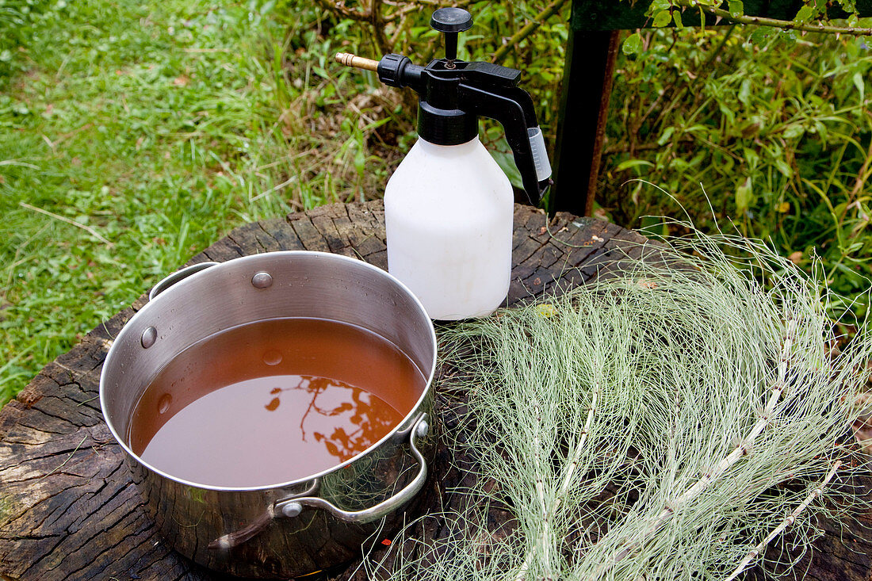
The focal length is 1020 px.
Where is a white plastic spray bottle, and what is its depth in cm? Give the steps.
Pixel: (457, 178)
Edges: (457, 8), (457, 317)
Size in the image = 317 − 8 = 309 px
True size ≈ 28.4 cm
Depth = focal length × true size ÷ size in the image = 1020 × 28.4 ÷ 309 = 93.7 cm
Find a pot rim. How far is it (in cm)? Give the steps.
Pixel: (306, 478)
Edges: (102, 413), (434, 334)
Size in the image = √((434 − 102)² + (413 − 334)²) = 341 px
True size ≈ 26.0 cm
Depth = focal length × true size ÷ size in the image = 1020 × 26.0 ÷ 341 = 77.8 cm
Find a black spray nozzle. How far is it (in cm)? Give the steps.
Pixel: (468, 101)
Edges: (337, 55), (549, 165)
Size in the image = √((549 − 337)² + (165 − 55)²) = 239 px
True size ≈ 21.2 cm
Depth = focal length × true size ÷ size in the image = 1020 × 21.2 ÷ 239 = 90.5 cm
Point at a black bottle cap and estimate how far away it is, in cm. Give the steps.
Pixel: (445, 124)
Edges: (418, 120), (478, 131)
Size in the image = √((478 − 418)² + (131 − 120)²) = 61 px
True size ≈ 5.5 cm
Depth = focal length × true size ÷ size in the image = 1020 × 5.5 ÷ 61 = 92.0 cm
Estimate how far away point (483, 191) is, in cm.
94.3
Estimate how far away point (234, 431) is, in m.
0.890
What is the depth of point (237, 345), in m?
0.987
